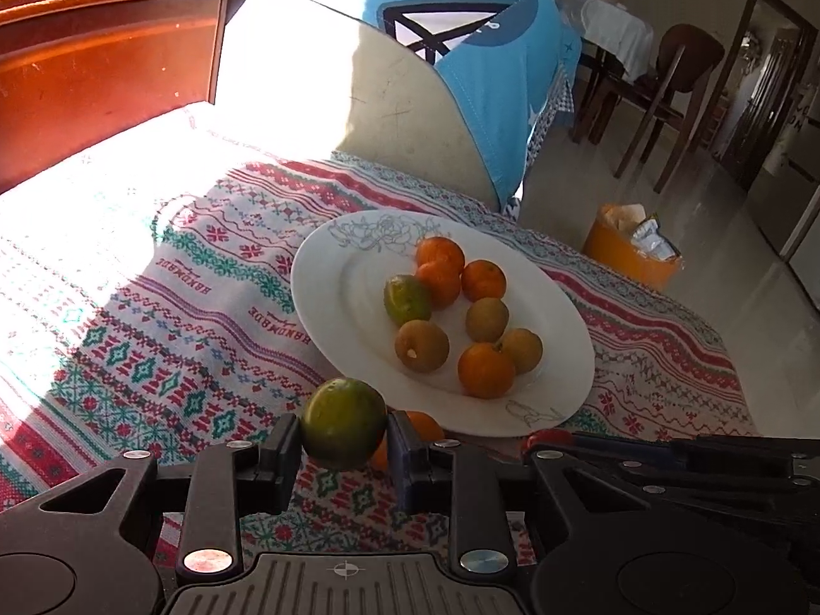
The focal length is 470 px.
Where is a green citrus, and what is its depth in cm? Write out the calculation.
Pixel: (342, 422)
Opposite edges: (323, 465), (362, 381)
Apparent size = √((362 - 323)² + (465 - 381)²) = 93 px
True size ≈ 2.7 cm
Depth = focal length × true size / apparent size = 470 × 2.7 / 93 = 13.6 cm
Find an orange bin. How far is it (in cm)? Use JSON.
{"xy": [627, 250], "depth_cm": 69.3}
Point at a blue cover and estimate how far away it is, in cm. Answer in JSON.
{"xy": [442, 64], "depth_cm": 35.6}
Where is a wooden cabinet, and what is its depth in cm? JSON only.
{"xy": [0, 64], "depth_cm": 21.2}
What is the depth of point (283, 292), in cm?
28.2
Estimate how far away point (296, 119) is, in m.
0.446
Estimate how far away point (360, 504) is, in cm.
19.4
